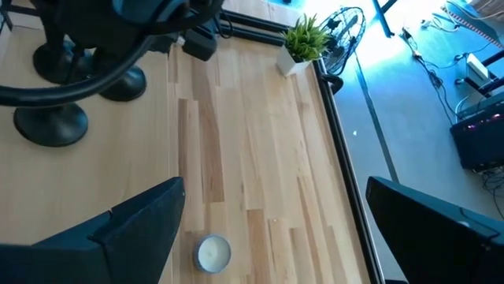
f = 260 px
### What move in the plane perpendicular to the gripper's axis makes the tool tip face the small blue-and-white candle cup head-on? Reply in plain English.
Approximately 87 mm to the left and 278 mm down.

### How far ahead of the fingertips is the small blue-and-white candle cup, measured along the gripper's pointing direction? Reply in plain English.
Around 250 mm forward.

